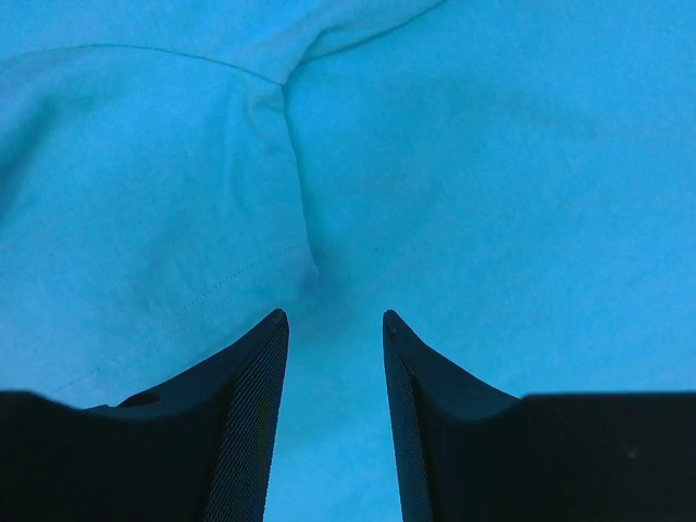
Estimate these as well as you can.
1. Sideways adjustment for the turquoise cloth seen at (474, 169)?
right: 5.5cm
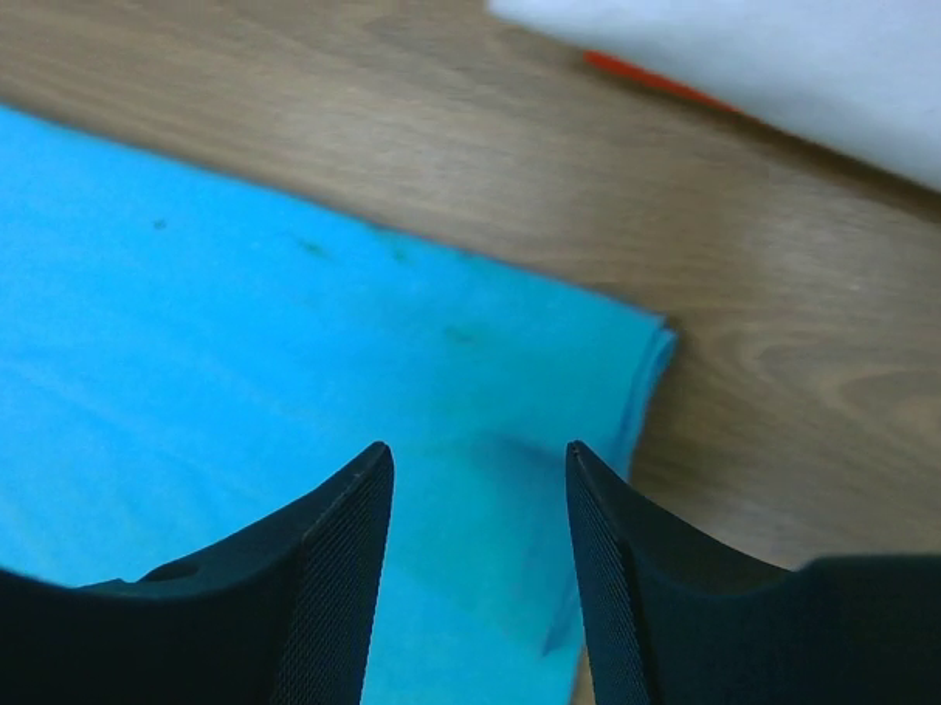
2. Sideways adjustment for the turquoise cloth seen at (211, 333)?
left: 9.3cm
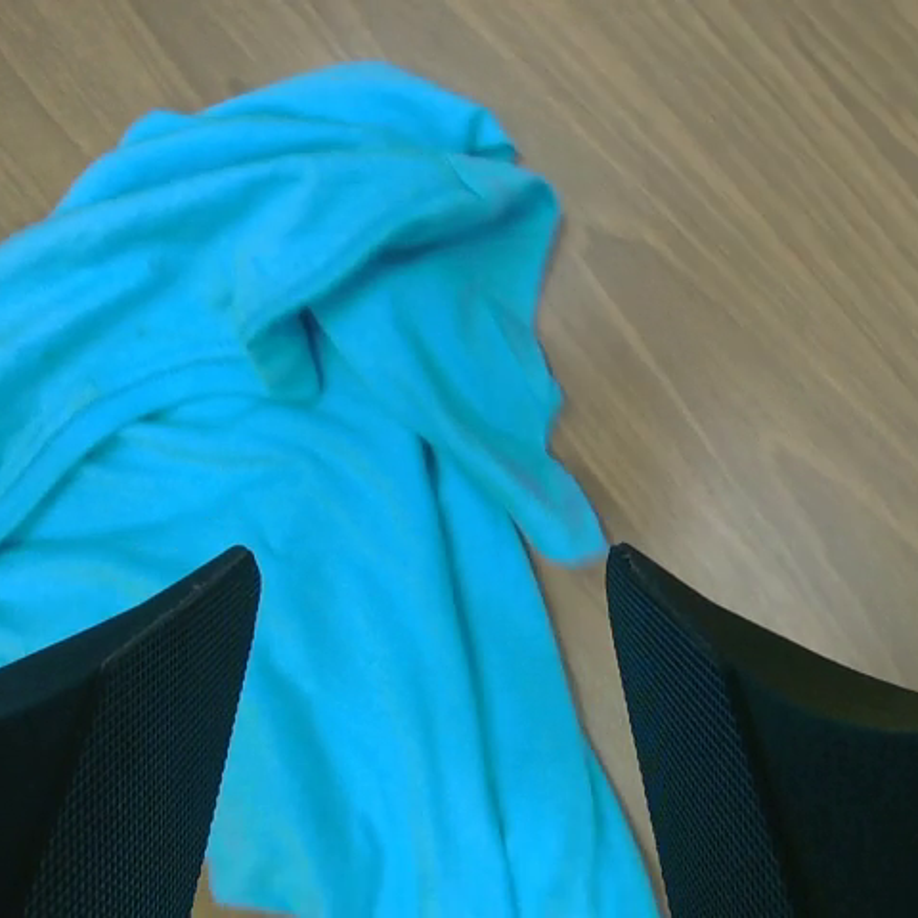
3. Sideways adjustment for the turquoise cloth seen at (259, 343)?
left: 6.5cm
